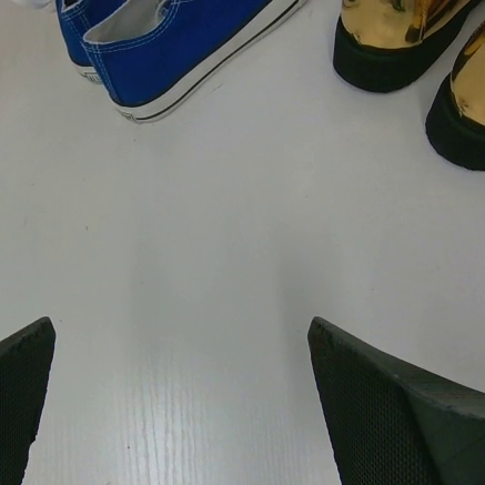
Ranked by vertical place in the image, with rank 1 nearest the top edge, which of the blue sneaker at (x=155, y=49) or the shiny gold black-soled shoe at (x=483, y=124) has the lower-numbered rank?
A. the shiny gold black-soled shoe B. the blue sneaker
B.
Ignoring the half of the frame that the shiny gold black-soled shoe at (x=483, y=124) is missing from, which half remains to look at, right or left?
A. left B. right
B.
In the camera image, which one lacks the other on its right side: the blue sneaker at (x=155, y=49) or the shiny gold black-soled shoe at (x=483, y=124)?
A. the shiny gold black-soled shoe B. the blue sneaker
A.
If the picture loses rows of pixels from its top, does the blue sneaker at (x=155, y=49) outlast the shiny gold black-soled shoe at (x=483, y=124)?
A. yes B. no
B.
